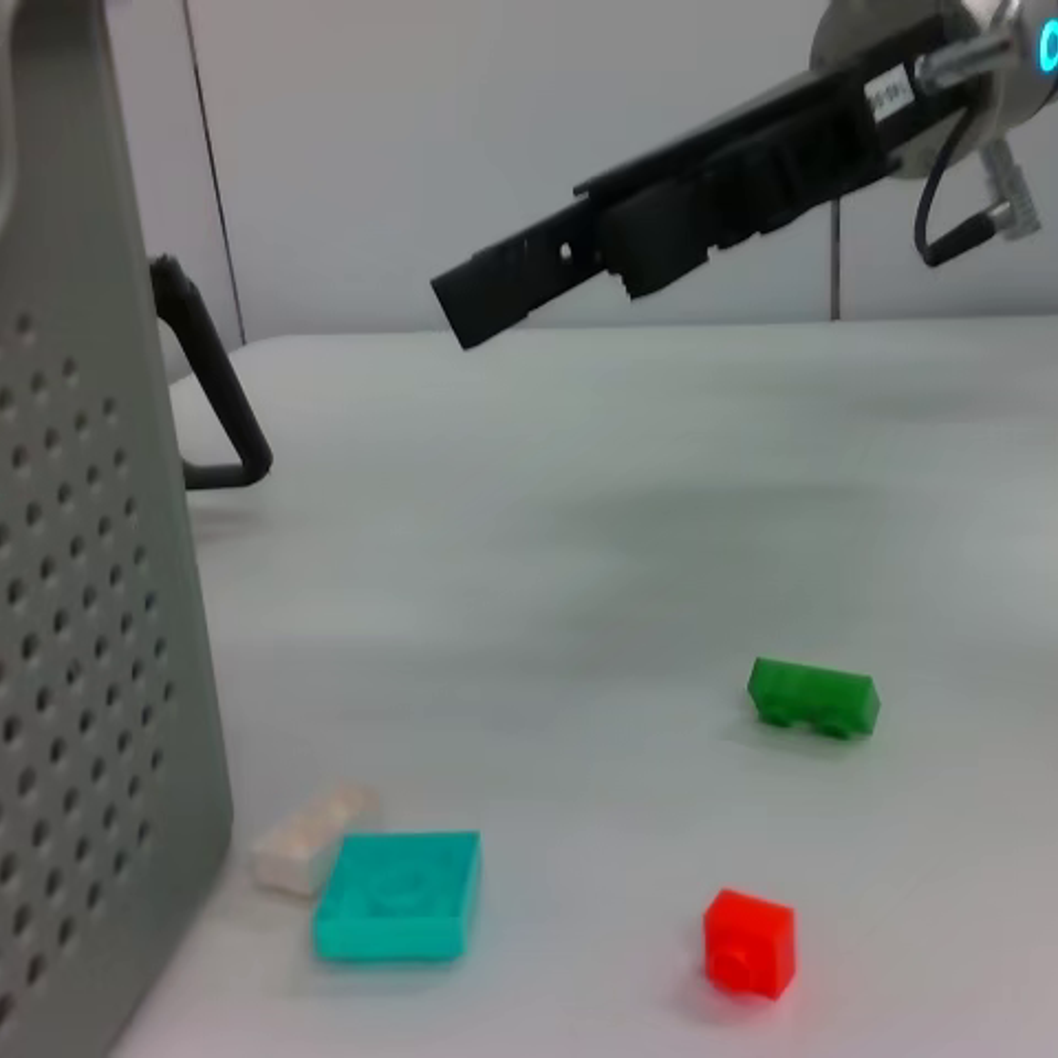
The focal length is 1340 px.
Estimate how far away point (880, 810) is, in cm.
32.4
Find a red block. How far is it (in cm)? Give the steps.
Pixel: (748, 935)
Opposite edges: (749, 898), (749, 992)
Size in pixels = 992 - 898 = 94 px
Real size ≈ 1.8 cm
Depth = focal length * real size / size in pixels = 1340 * 1.8 / 94 = 25.7 cm
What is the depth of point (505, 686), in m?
0.400
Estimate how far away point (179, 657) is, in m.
0.284
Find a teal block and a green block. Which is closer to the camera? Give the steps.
Teal block: pixel (402, 891), depth ≈ 29.2 cm
Green block: pixel (836, 704), depth ≈ 35.0 cm
Compare the depths: 29.2 < 35.0
Closer: teal block
